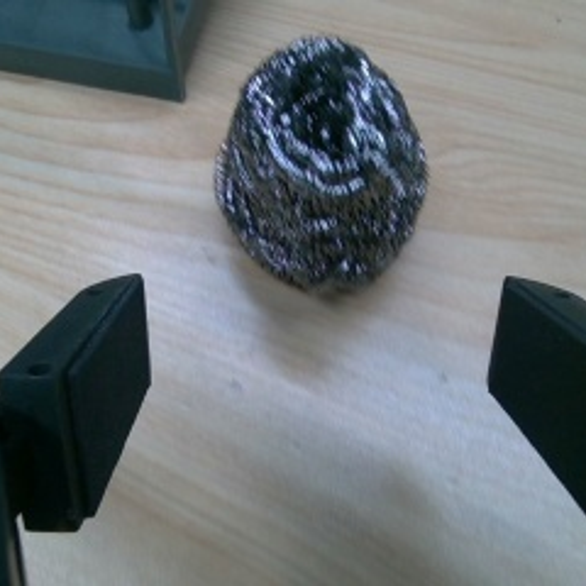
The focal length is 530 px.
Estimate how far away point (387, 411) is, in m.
0.14
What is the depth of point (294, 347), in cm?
14.9
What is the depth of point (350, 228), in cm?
12.8
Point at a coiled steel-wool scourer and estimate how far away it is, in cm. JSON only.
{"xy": [323, 179], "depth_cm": 12.1}
